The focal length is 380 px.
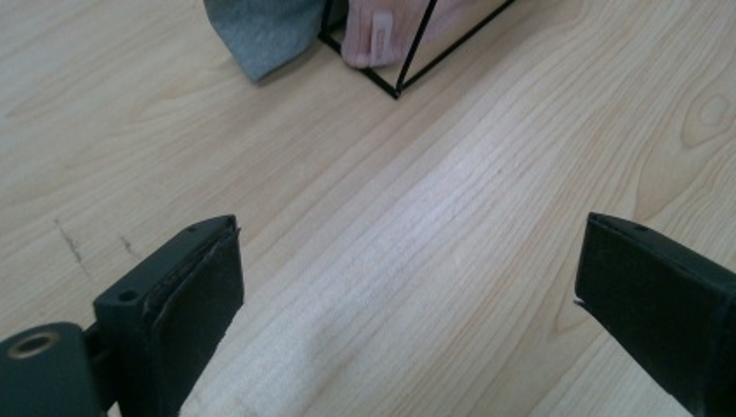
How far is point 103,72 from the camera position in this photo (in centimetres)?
22.8

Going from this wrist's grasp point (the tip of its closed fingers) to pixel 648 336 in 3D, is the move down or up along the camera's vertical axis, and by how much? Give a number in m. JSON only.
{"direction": "down", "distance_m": 0.018}

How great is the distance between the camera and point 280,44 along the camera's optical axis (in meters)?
0.213

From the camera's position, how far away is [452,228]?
0.605 feet

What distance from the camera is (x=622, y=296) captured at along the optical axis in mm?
81

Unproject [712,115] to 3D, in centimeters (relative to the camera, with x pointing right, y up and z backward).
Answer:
(18.9, 5.1, -20.6)

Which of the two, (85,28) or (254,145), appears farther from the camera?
(85,28)

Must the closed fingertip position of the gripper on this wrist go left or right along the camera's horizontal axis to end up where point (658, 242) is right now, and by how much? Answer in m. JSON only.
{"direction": "right", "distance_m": 0.049}

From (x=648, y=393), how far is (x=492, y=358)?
6.4 cm

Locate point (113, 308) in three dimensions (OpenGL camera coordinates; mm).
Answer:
(-39, -15, -58)

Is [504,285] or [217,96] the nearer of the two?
[504,285]

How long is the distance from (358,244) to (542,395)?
101mm

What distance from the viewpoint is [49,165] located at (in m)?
0.203

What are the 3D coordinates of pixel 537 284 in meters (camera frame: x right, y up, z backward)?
(0.077, -0.035, -0.173)

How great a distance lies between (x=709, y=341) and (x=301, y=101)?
199 mm

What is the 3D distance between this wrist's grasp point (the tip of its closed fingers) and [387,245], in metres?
0.069

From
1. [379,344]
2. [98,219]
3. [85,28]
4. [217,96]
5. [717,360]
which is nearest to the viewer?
[717,360]

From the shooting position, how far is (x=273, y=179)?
0.646 ft

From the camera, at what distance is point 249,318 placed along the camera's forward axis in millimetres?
170

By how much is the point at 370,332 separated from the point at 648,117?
190 millimetres

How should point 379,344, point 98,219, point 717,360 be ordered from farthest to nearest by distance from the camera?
point 98,219
point 379,344
point 717,360

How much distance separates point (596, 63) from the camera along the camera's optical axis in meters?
0.222

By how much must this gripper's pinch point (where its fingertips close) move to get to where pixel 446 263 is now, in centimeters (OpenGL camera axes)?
(2.7, -1.8, -6.4)

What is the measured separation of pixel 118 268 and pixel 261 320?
7.6 cm

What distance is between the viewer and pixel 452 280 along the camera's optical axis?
6.87 inches

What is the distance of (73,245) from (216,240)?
0.510 feet

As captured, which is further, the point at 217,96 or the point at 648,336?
the point at 217,96
